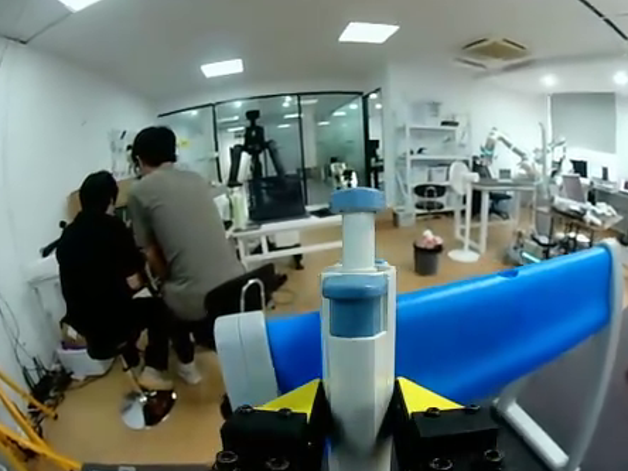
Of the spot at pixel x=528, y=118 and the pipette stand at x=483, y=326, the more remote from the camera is the spot at pixel x=528, y=118.
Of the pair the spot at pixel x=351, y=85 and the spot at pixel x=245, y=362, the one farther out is the spot at pixel x=351, y=85.
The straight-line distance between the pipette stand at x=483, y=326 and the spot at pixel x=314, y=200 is 18.6 ft.
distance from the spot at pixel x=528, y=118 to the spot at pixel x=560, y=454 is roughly 20.6 ft
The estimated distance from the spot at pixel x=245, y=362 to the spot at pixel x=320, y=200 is 18.7 ft.
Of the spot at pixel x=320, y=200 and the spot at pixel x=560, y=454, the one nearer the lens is the spot at pixel x=560, y=454.
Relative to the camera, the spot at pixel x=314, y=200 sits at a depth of 18.9 ft.
